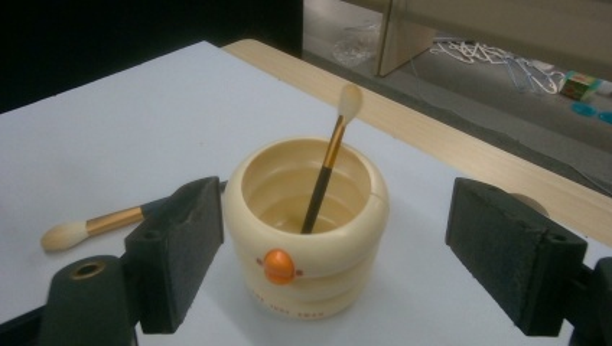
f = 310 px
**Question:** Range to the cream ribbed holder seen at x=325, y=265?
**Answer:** 16.7 cm

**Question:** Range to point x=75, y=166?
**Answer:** 33.8 cm

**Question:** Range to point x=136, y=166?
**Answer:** 33.9 cm

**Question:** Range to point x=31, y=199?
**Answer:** 30.5 cm

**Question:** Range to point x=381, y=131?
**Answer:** 38.0 cm

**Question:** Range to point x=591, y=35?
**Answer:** 109.5 cm

